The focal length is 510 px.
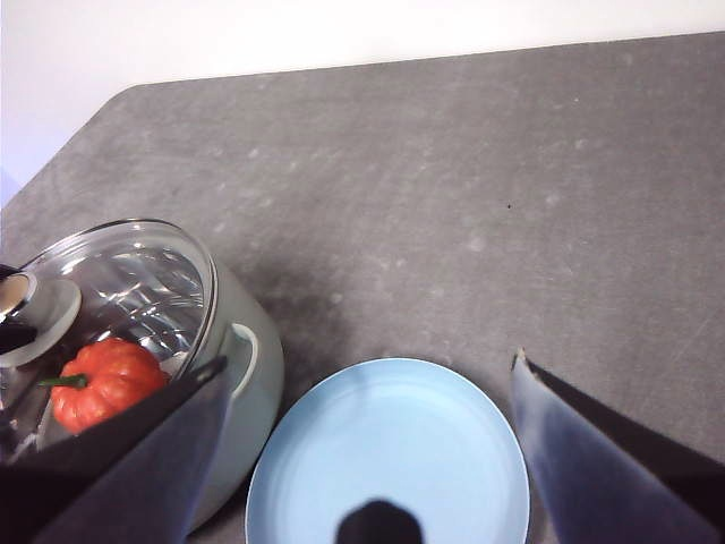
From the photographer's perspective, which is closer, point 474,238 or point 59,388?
point 59,388

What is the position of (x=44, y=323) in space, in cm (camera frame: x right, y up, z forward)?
(-21.5, -3.5, 33.7)

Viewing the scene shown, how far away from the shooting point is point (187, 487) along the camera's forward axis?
0.103 meters

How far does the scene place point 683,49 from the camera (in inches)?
22.89

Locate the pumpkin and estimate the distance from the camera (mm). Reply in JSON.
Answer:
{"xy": [108, 382], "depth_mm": 385}

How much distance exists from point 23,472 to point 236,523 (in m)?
0.380

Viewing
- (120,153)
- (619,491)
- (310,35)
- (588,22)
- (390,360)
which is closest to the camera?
(619,491)

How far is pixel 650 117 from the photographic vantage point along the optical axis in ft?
1.738

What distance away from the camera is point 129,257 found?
44.6 centimetres

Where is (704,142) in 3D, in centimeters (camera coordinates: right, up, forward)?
(31.7, 12.2, 48.8)

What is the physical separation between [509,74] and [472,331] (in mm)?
381

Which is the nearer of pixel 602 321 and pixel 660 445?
pixel 660 445

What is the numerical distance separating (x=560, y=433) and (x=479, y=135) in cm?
53.5

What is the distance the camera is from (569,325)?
0.414 metres

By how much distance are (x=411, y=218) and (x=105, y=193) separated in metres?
0.493

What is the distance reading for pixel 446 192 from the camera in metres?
0.552

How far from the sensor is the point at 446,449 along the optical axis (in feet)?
1.242

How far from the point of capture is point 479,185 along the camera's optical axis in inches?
21.41
